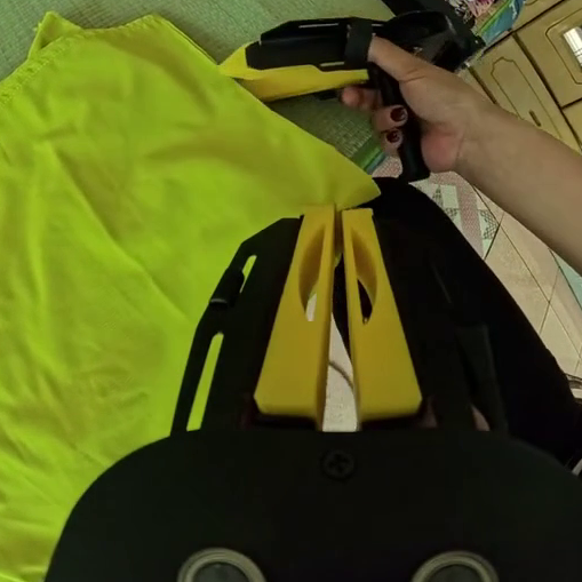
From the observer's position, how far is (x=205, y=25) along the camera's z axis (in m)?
0.61

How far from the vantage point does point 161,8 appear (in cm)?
56.9

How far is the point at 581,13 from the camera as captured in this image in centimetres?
83.6

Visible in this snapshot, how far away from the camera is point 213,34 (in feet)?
2.06
